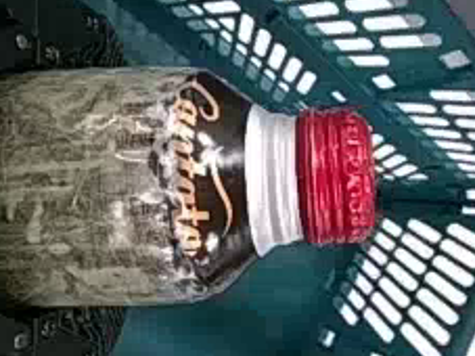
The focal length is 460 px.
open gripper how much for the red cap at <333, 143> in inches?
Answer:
0.9
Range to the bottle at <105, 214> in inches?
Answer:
4.6
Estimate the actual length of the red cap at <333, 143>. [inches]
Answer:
1.5
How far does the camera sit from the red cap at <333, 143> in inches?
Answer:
5.0
